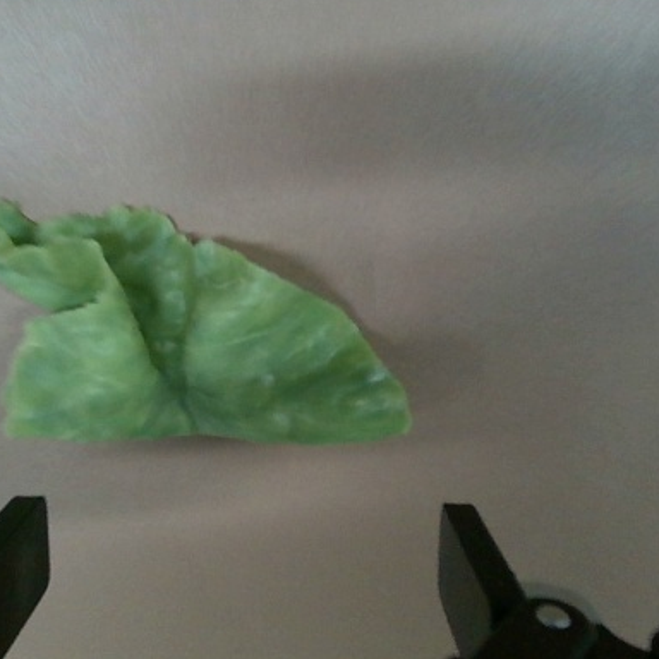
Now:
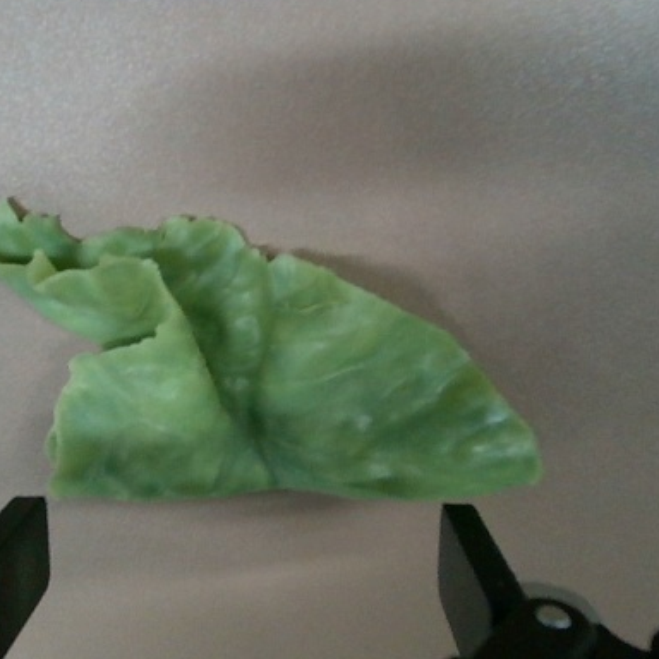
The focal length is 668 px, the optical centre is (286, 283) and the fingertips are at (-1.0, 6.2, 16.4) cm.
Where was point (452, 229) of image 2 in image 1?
[349, 221]
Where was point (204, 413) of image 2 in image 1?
[136, 367]
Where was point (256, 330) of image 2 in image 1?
[182, 302]
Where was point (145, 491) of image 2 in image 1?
[86, 432]
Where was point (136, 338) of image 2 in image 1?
[81, 304]
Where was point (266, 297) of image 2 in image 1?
[191, 275]
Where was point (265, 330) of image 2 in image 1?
[189, 302]
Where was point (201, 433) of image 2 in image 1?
[133, 383]
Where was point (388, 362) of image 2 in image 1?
[289, 331]
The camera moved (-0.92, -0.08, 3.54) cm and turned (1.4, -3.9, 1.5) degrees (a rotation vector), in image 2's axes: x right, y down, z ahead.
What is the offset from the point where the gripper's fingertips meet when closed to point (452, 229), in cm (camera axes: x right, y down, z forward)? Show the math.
In image 1: (349, 221)
Lens distortion: small
Without the rotation = (349, 221) rotated by (-1.4, 3.9, -1.5) degrees = (394, 235)
Shift in x = 394 - 452 = -58 px
Pixels from centre = 394 - 286 = 108 px
Depth = (focal length · move right - pixels from centre · move ahead) / shift = (668 · (-0.92) - 108 · 3.54) / (-58) = (-614.56 - 382.32) / (-58) = -996.88 / (-58) = 17.2 cm
Right of the camera = (x - centre x) · depth / focal length = (452 - 286) · 17.2 / 668 = 4.3 cm
Down from the camera = (y - centre y) · depth / focal length = (229 - 283) · 17.2 / 668 = -1.4 cm
Offset = (right, down, depth) - fingertips = (4.3, -1.4, 17.2) - (-1.0, 6.2, 16.4) = (5.3, -7.6, 0.8) cm
Between the fingers? no
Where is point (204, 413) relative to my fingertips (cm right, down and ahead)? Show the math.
In image 1: (136, 367)
Lens distortion: small
Without the rotation = (136, 367) rotated by (-1.4, 3.9, -1.5) degrees = (185, 386)
Shift in y = 386 - 413 = -27 px
Pixels from centre = 386 - 283 = 103 px
Depth = (focal length · move down - pixels from centre · move ahead) / shift = (668 · (-0.08) - 103 · 3.54) / (-27) = (-53.44 - 364.62) / (-27) = -418.06 / (-27) = 15.5 cm
Right of the camera = (x - centre x) · depth / focal length = (204 - 286) · 15.5 / 668 = -1.9 cm
Down from the camera = (y - centre y) · depth / focal length = (413 - 283) · 15.5 / 668 = 3.0 cm
Offset = (right, down, depth) - fingertips = (-1.9, 3.0, 15.5) - (-1.0, 6.2, 16.4) = (-0.9, -3.2, -0.9) cm
Between the fingers? no
